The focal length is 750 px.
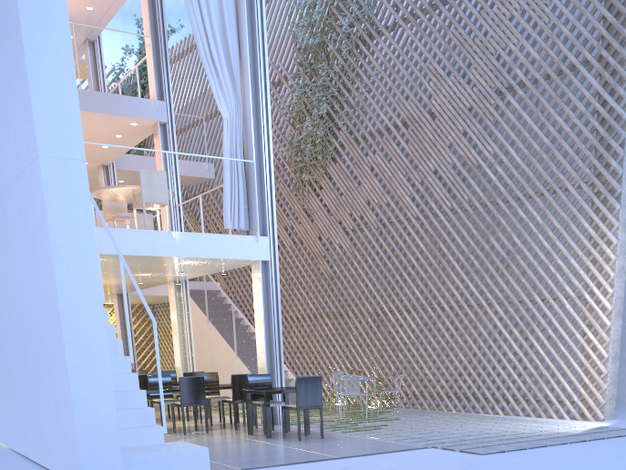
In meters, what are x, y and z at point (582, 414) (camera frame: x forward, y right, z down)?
(5.83, 2.11, 1.27)

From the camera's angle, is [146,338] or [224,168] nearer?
[224,168]

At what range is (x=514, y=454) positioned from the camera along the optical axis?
4076 mm

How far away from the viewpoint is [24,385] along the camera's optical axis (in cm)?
440

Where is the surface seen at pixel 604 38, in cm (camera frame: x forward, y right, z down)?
(617, 203, -124)

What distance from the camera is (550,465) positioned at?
366 centimetres

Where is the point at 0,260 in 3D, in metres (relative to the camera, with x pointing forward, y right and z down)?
(4.60, -1.73, 0.15)

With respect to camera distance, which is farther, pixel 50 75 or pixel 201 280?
pixel 201 280

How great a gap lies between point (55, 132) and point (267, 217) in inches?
106

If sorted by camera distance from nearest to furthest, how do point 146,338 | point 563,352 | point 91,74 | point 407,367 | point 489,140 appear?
point 563,352, point 489,140, point 407,367, point 91,74, point 146,338

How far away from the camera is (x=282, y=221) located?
359 inches

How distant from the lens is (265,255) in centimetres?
619

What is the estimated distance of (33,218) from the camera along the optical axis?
3791 mm

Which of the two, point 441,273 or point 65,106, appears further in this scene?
point 441,273

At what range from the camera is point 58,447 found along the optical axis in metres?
3.79

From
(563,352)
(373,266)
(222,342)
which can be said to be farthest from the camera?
(222,342)

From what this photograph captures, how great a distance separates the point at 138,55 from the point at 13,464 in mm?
8426

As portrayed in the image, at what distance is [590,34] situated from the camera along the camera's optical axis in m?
6.18

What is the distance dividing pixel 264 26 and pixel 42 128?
3052 mm

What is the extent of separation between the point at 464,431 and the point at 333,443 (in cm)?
103

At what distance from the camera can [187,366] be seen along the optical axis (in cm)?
772

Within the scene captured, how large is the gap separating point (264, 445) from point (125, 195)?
8.10ft

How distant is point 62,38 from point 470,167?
13.0 ft
